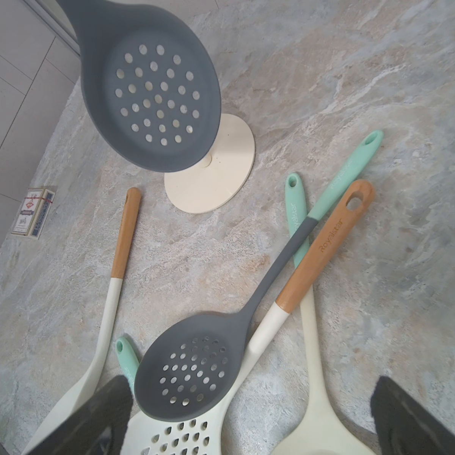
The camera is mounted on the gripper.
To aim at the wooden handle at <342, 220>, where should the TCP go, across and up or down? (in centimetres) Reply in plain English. Slide 7.8 cm to the right and 0.5 cm up.
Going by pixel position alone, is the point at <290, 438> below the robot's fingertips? Yes.
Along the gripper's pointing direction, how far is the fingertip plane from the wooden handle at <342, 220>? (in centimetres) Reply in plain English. Approximately 14.1 cm.
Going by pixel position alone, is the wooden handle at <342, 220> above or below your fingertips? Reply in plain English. The wooden handle at <342, 220> appears above the fingertips in the frame.
